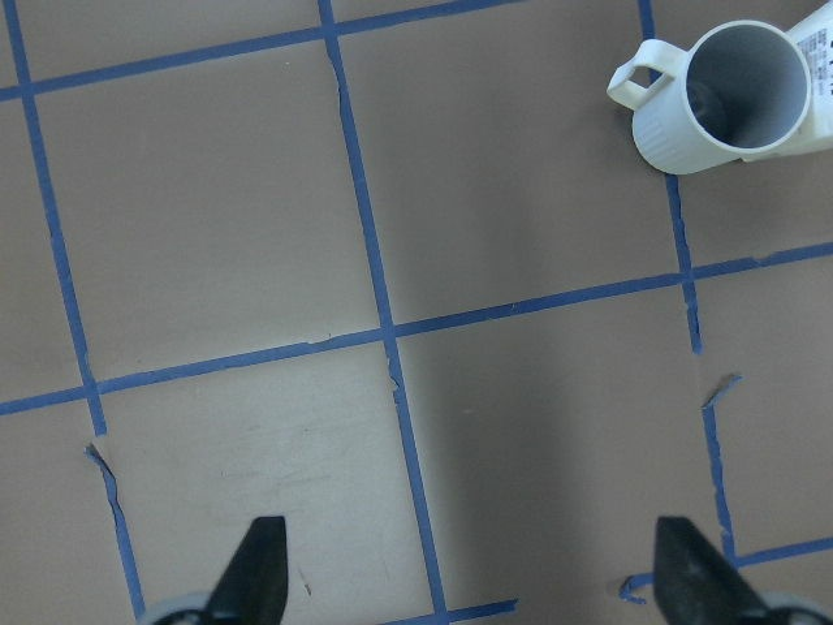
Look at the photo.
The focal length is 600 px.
Q: how far from the cup at x=726, y=100 are the gripper tips right now
[cm] Format: JSON
A: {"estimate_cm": 42.7}
